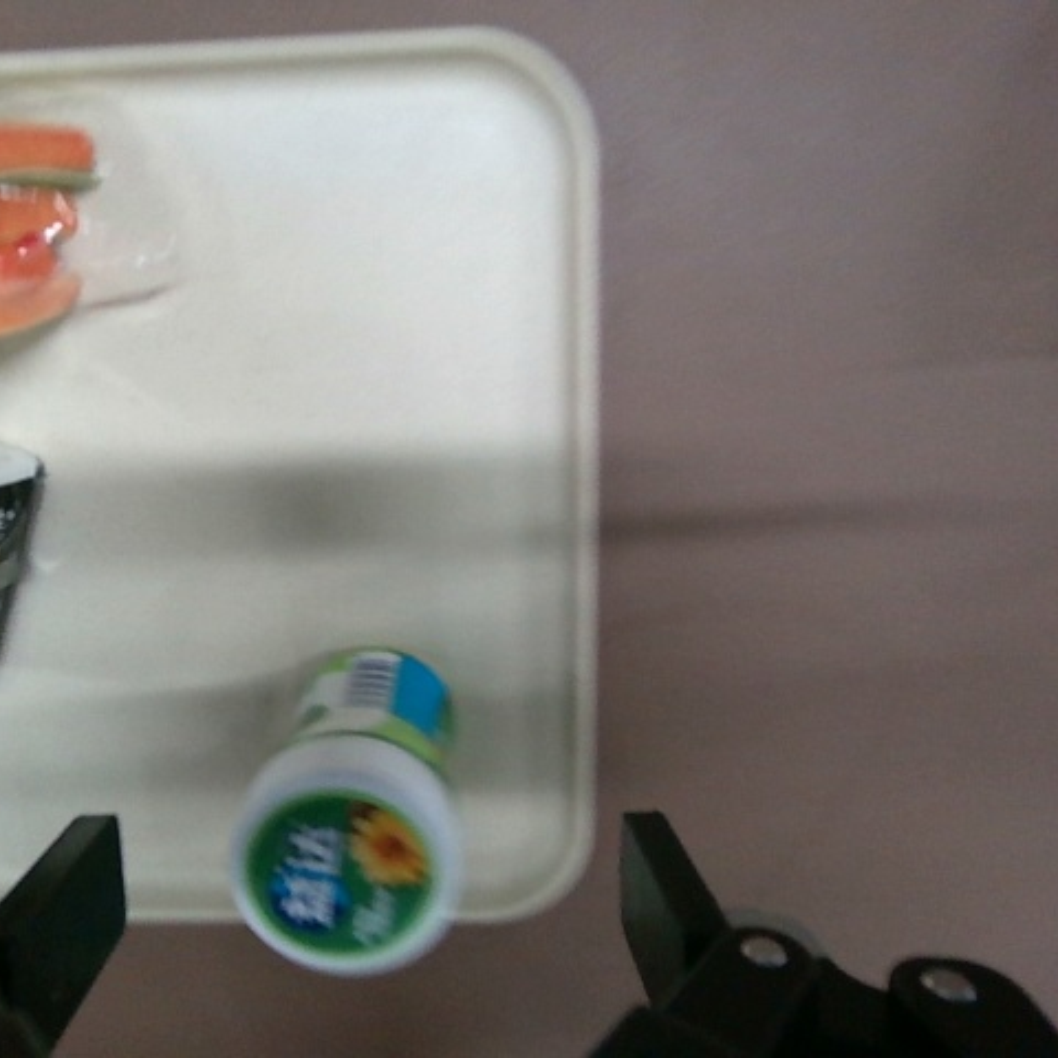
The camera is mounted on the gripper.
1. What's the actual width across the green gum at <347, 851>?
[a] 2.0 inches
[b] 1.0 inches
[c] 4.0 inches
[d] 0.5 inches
[a]
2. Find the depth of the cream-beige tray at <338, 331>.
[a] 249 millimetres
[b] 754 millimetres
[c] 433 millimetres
[a]
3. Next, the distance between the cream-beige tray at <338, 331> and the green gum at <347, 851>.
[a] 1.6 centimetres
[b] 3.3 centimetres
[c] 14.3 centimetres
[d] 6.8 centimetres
[c]
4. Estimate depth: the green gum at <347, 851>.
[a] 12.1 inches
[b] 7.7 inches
[b]
